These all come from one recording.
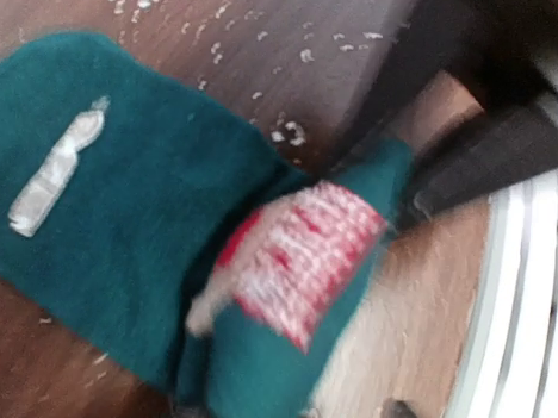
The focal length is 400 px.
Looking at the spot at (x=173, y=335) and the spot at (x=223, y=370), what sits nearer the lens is the spot at (x=223, y=370).
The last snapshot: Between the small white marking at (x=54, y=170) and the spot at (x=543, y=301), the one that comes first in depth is the small white marking at (x=54, y=170).
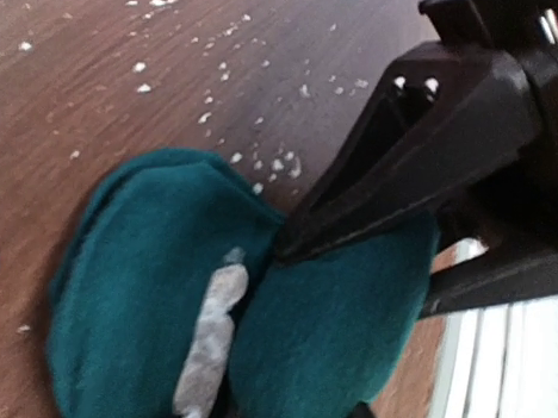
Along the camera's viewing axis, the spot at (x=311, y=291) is 9.5 centimetres out.
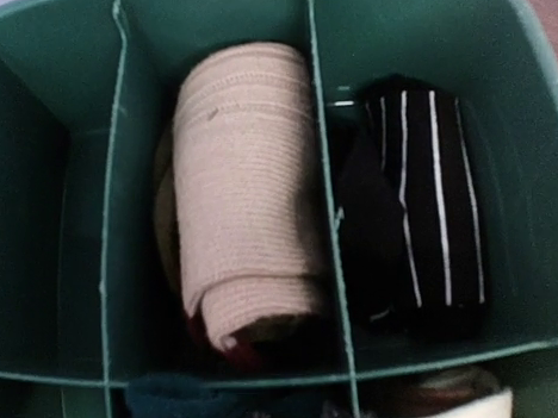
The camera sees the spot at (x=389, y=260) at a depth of 12.4 centimetres.
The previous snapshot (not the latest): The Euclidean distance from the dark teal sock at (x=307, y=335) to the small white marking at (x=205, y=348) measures 2.9 centimetres.
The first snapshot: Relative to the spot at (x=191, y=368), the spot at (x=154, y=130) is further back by 2.7 centimetres.
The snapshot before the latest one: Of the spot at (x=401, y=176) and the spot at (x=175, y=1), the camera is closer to the spot at (x=401, y=176).
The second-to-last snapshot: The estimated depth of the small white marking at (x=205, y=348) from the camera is 9.8 centimetres.
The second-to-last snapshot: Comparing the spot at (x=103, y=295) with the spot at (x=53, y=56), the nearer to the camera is the spot at (x=103, y=295).
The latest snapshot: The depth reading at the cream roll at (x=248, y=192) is 10.4 centimetres.
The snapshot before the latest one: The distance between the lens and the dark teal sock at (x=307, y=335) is 8.6 centimetres.
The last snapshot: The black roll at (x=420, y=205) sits 12.8 centimetres from the camera.
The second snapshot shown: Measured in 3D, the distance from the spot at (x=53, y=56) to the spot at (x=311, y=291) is 11.0 centimetres.
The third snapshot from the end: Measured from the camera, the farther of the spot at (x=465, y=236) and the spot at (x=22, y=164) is the spot at (x=465, y=236).
